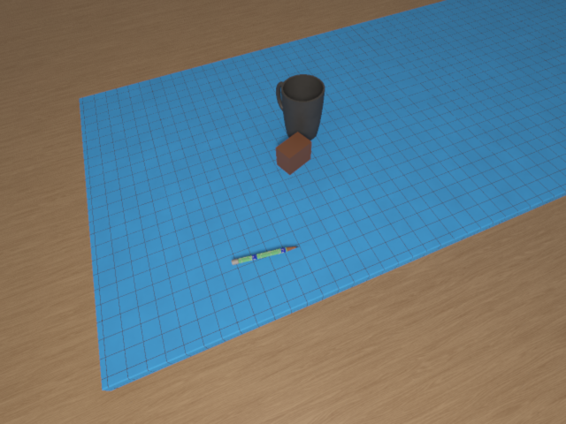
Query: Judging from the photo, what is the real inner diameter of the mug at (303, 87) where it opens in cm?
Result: 7.9cm
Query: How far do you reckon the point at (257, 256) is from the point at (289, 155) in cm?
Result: 20.4cm
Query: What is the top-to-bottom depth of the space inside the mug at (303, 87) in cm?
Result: 10.6cm
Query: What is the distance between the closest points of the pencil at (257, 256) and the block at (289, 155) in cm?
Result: 16.4cm
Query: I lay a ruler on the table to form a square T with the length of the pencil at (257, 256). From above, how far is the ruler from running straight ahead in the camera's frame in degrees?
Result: 14 deg
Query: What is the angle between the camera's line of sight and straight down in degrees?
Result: 31 deg
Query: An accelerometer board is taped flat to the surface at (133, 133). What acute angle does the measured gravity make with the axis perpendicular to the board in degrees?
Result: 0 deg
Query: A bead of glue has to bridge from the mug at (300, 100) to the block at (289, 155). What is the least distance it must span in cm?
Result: 1.6cm
